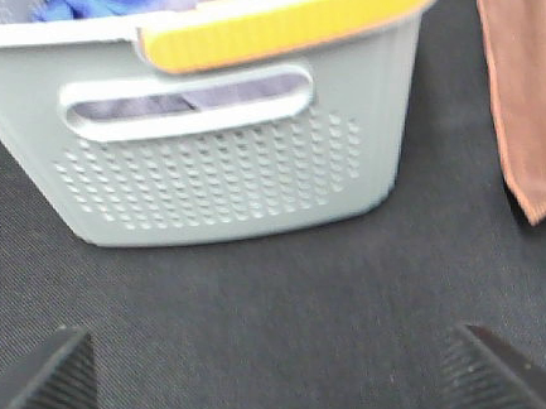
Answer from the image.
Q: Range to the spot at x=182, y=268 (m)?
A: 0.416 m
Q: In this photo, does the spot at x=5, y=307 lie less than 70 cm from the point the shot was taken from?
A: Yes
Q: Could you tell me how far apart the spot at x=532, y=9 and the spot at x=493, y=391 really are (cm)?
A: 49.8 cm
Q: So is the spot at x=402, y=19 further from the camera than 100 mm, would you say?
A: Yes
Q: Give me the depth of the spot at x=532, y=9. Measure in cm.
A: 52.2 cm
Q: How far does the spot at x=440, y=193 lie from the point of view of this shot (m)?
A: 0.429 m
